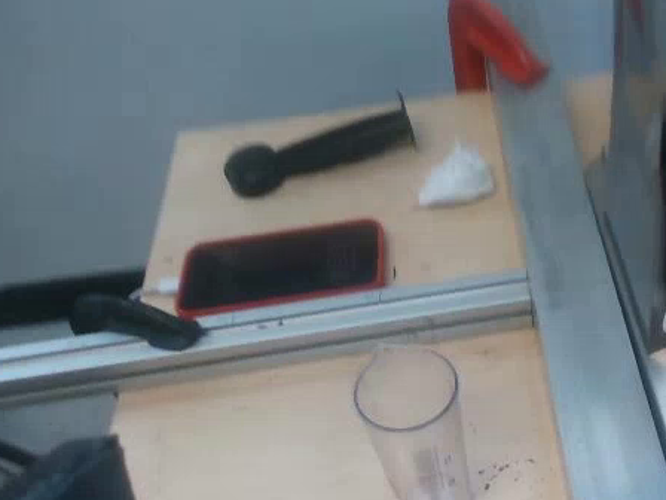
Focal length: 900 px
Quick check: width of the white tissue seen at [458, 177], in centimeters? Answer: 5.4 centimeters.
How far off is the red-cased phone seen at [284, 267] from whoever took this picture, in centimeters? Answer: 65.8 centimeters.
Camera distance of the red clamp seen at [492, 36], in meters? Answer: 0.741 meters.
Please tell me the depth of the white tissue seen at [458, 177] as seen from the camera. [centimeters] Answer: 69.0 centimeters.
